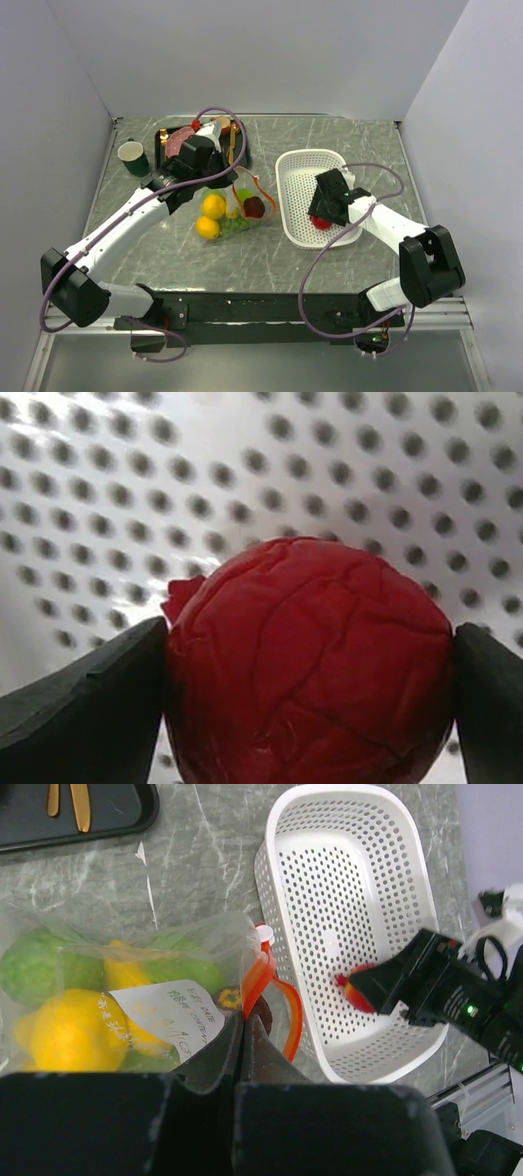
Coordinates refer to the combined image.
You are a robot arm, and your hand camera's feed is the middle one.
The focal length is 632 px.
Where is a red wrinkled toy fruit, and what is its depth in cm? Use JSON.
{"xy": [310, 683], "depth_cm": 12.0}
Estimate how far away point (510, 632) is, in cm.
18.7
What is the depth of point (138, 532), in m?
0.19
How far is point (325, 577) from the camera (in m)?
0.13
